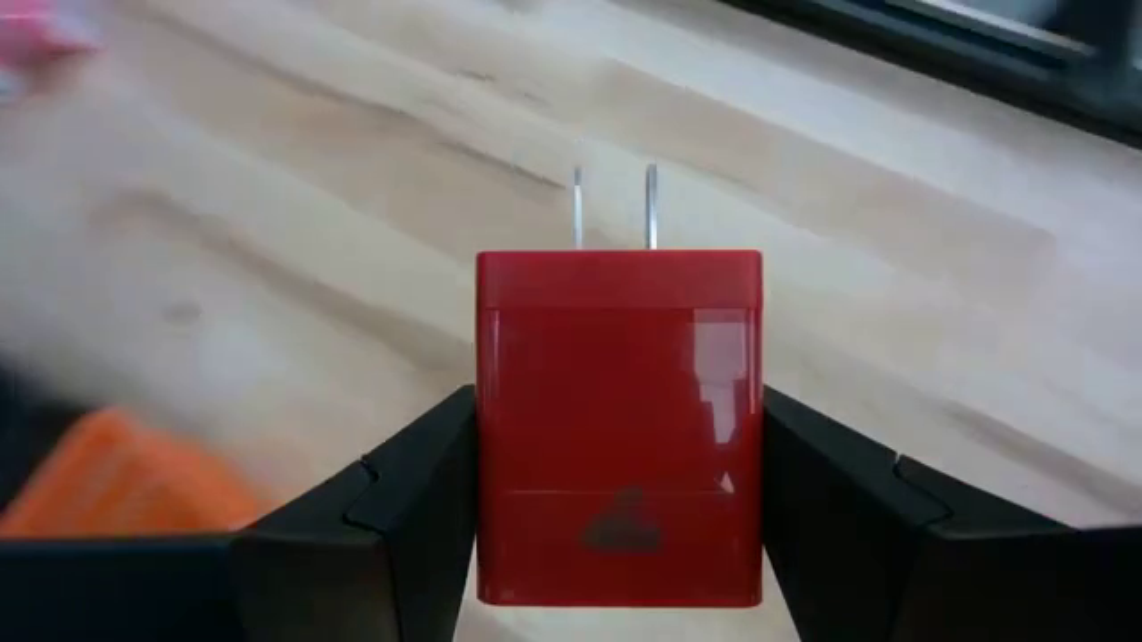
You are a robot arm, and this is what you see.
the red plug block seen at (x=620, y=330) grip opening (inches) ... 1.7
